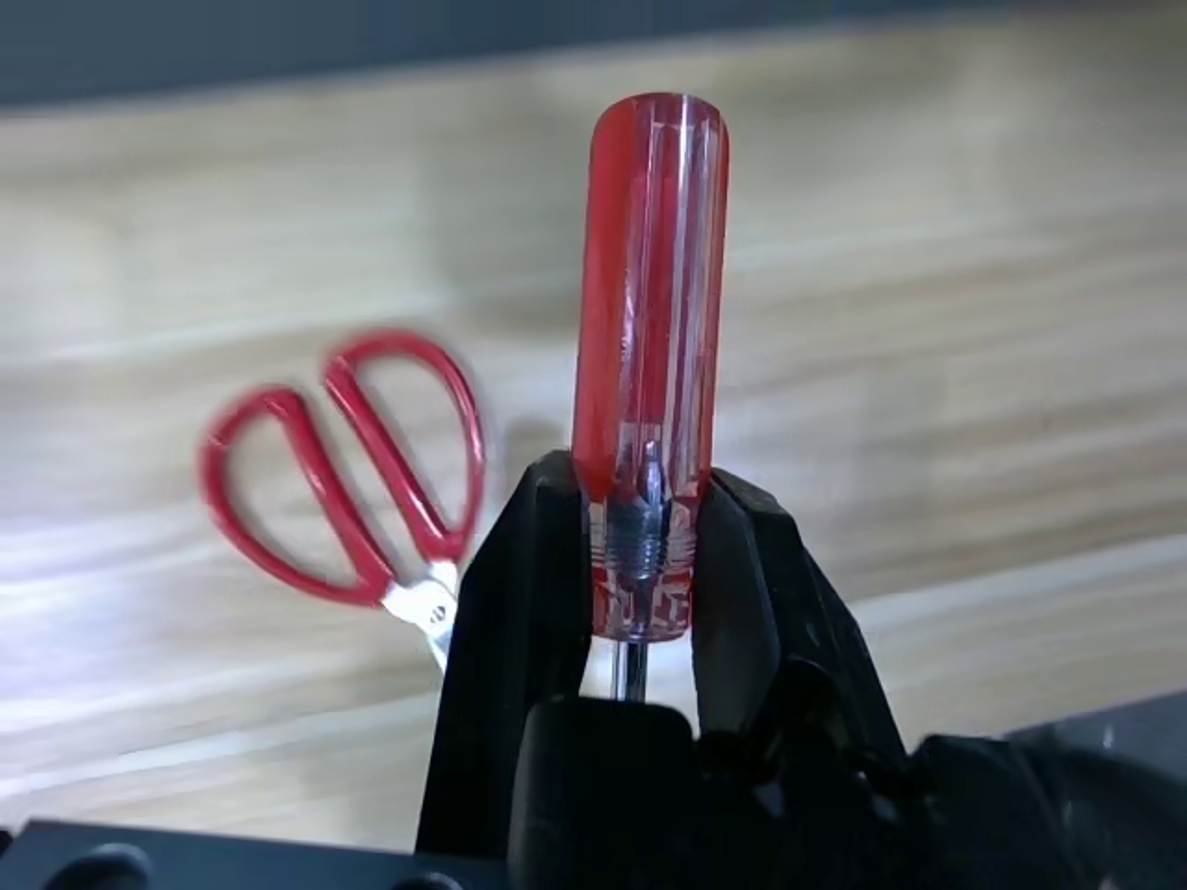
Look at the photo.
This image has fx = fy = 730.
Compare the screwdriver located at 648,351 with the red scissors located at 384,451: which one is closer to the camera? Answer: the screwdriver
